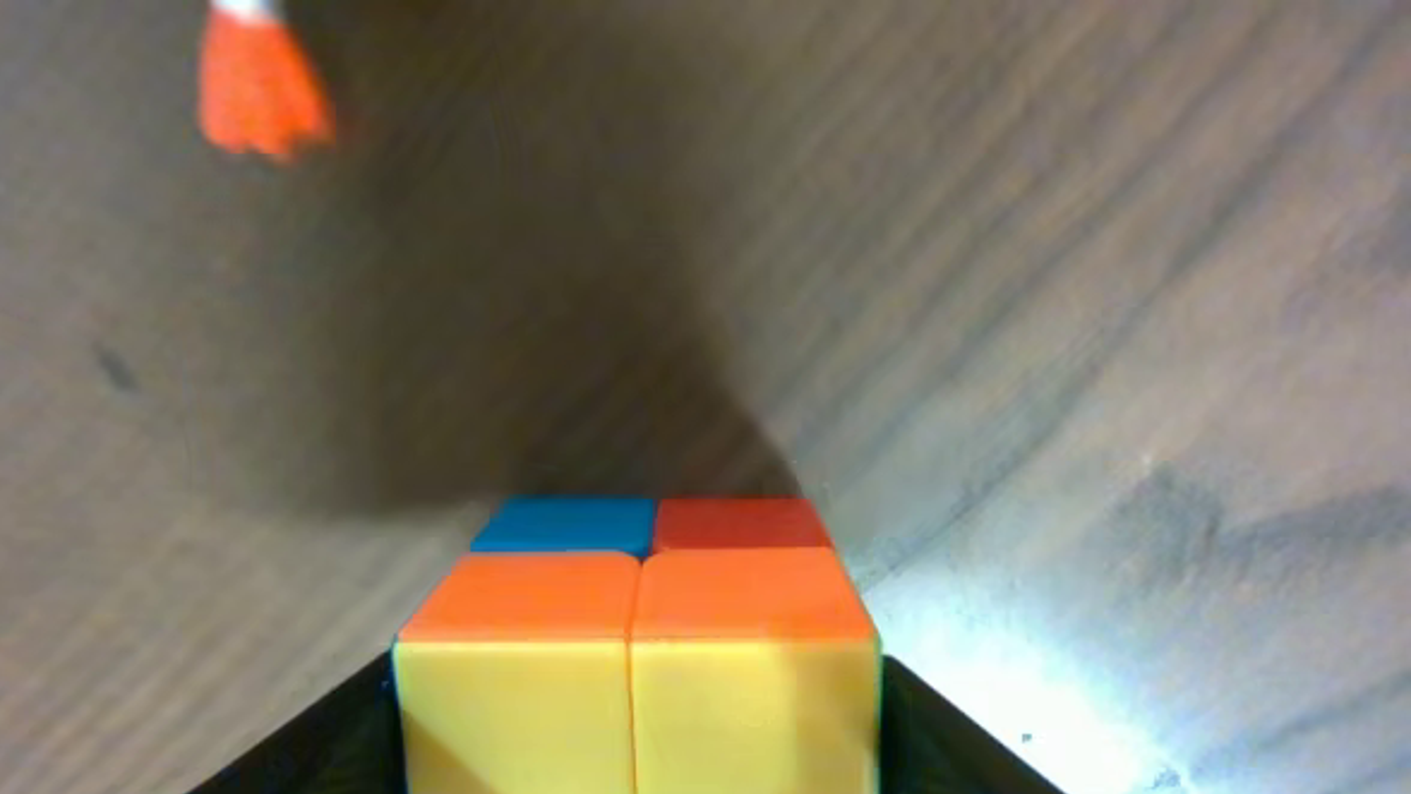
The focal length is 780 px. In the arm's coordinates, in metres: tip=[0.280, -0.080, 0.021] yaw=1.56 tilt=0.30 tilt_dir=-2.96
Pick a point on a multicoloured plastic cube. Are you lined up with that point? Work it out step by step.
Multicoloured plastic cube: at (634, 656)
Where the gripper would land: (634, 714)
Error right in the image: about 0.001 m
Error up in the image: about 0.015 m
Image right, in the arm's axes = (cos(yaw), sin(yaw)) = (cos(1.56), sin(1.56)) = (0.011, 1.000)
Image up, in the arm's axes = (-sin(yaw), cos(yaw)) = (-1.000, 0.011)
Move = error right * image right + error up * image up = 0.001 * (0.011, 1.000) + 0.015 * (-1.000, 0.011) = (-0.015, 0.001) m
Target = tip + move = (0.280, -0.080) + (-0.015, 0.001) = (0.265, -0.079) m
Length of the move = sqrt((-0.015)^2 + 0.001^2) = 0.015 m
Lined up (within 0.02 m)? 0.015 < 0.02, so yes
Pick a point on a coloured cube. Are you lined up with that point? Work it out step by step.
Coloured cube: at (538, 524)
Where the gripper would land: (634, 714)
Error right in the image: about -0.015 m
Error up in the image: about 0.019 m
Image right, in the arm's axes = (cos(yaw), sin(yaw)) = (cos(1.56), sin(1.56)) = (0.011, 1.000)
Image up, in the arm's axes = (-sin(yaw), cos(yaw)) = (-1.000, 0.011)
Move = error right * image right + error up * image up = -0.015 * (0.011, 1.000) + 0.019 * (-1.000, 0.011) = (-0.019, -0.015) m
Target = tip + move = (0.280, -0.080) + (-0.019, -0.015) = (0.261, -0.095) m
Length of the move = sqrt((-0.019)^2 + (-0.015)^2) = 0.024 m
Lined up (within 0.02 m)? 0.024 >= 0.02, so no
